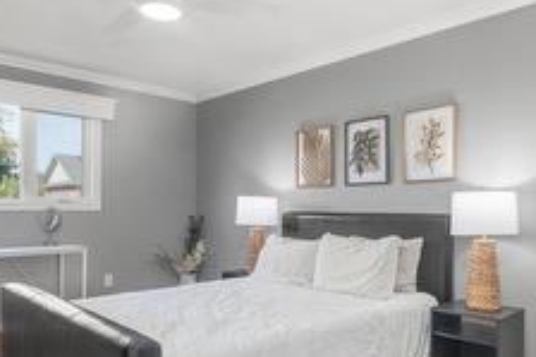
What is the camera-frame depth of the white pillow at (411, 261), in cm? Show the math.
Opposite edges: (411, 237), (407, 292)
Actual span across the view ~ 37.6 cm
Span in the image = sqrt((411 - 407)**2 + (292 - 237)**2) = 55 px
Focal length ~ 470 px
Depth = focal length * actual span / span in the image = 470 * 37.6 / 55 = 321.3 cm
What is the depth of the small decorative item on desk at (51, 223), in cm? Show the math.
Opposite edges: (52, 206), (49, 244)
Actual span across the view ~ 35.1 cm
Span in the image = sqrt((52 - 49)**2 + (244 - 206)**2) = 38 px
Depth = focal length * actual span / span in the image = 470 * 35.1 / 38 = 434.1 cm
